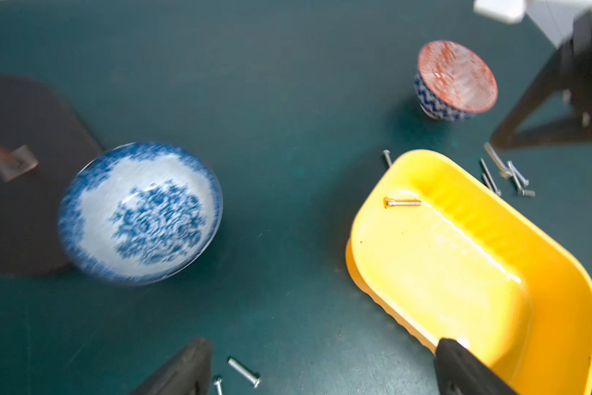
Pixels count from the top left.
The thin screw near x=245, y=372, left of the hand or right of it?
I'm going with left.
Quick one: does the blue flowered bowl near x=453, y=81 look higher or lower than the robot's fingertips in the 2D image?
In the 2D image, the blue flowered bowl near x=453, y=81 appears higher than the robot's fingertips.
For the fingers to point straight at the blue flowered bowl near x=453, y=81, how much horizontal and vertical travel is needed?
I'd say 194 mm right and 86 mm up.
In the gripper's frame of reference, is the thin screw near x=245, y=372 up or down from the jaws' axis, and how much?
130 mm down relative to the gripper axis.
